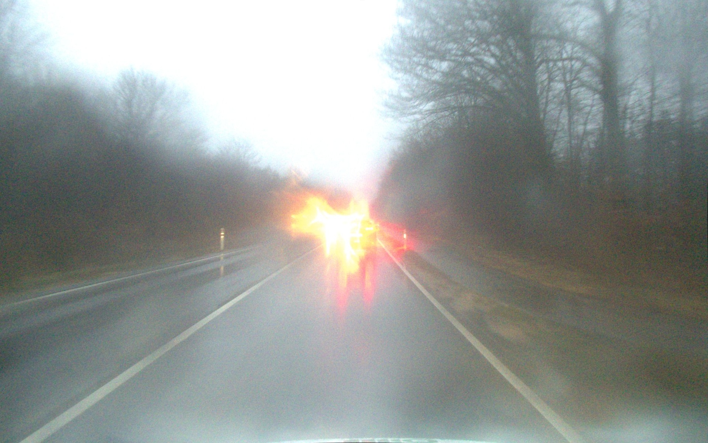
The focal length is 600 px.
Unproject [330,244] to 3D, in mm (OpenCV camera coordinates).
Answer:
(-1212, 1063, 24630)

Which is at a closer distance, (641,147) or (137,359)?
(137,359)

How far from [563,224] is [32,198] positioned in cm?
2230

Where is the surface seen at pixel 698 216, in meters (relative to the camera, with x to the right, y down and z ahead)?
(8.13, -0.02, 14.27)

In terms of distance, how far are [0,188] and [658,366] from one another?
2951 centimetres

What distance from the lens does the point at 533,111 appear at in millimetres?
30192

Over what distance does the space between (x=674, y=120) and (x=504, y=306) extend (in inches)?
379

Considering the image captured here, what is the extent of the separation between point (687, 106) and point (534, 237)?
1344 centimetres

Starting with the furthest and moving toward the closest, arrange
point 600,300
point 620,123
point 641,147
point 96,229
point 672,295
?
1. point 96,229
2. point 620,123
3. point 641,147
4. point 600,300
5. point 672,295

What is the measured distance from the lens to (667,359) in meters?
5.97

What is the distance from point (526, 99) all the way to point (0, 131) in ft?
82.2

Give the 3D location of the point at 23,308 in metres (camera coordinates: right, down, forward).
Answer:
(-5.97, 1.53, 10.55)

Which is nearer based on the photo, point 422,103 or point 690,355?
point 690,355

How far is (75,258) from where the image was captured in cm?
2283

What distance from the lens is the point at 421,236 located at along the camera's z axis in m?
29.6

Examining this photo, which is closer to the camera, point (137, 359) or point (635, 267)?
point (137, 359)

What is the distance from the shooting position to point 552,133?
19.1 m

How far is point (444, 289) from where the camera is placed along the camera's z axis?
46.2 feet

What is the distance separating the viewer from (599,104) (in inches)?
686

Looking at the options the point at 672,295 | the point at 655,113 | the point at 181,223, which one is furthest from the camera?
the point at 181,223

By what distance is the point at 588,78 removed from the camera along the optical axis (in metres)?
20.1

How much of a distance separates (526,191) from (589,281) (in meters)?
16.4

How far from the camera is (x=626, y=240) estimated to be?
17.1 metres
